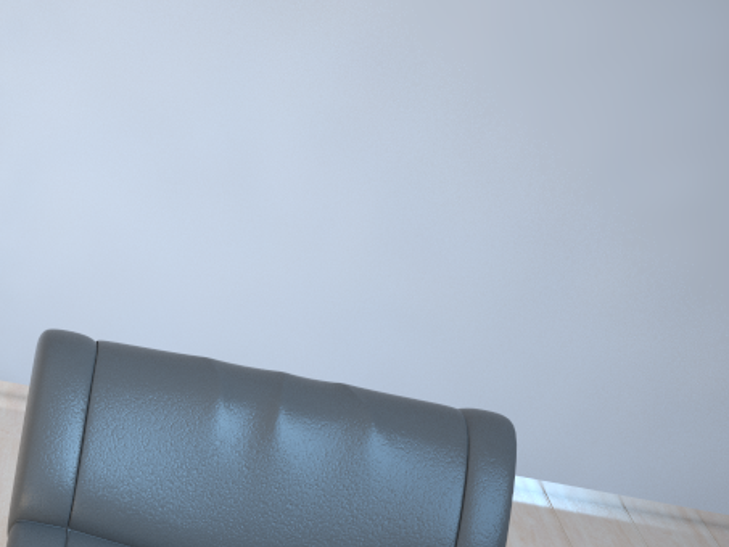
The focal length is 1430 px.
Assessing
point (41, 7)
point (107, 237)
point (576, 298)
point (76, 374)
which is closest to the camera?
point (76, 374)

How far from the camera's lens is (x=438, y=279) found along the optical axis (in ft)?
13.0

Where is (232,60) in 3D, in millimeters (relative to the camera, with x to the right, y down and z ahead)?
(-339, -544, 3665)

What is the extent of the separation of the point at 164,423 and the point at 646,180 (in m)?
2.22

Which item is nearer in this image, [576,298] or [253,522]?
[253,522]

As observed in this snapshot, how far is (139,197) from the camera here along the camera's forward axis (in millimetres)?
3760

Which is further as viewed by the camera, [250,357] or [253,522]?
[250,357]

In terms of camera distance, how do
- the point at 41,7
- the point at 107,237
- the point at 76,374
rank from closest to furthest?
the point at 76,374
the point at 41,7
the point at 107,237

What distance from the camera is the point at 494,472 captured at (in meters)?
2.13

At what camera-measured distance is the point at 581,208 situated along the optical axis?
3.94 metres

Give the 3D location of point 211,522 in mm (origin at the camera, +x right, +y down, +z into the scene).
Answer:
(-220, 359, 2035)

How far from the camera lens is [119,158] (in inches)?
146

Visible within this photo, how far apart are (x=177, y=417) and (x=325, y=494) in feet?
0.80

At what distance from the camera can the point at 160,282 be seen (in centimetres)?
385

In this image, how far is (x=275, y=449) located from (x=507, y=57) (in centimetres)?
194

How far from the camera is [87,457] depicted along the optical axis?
1.98 metres

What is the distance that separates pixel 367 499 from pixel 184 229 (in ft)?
6.06

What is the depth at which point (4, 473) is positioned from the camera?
3508 millimetres

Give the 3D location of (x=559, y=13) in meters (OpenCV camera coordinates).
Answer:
(0.49, -0.66, 3.74)

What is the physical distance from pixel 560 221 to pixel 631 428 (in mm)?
690

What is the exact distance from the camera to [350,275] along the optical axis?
3918 mm

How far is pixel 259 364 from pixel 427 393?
1.60 feet

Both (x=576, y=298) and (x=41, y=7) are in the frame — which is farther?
(x=576, y=298)
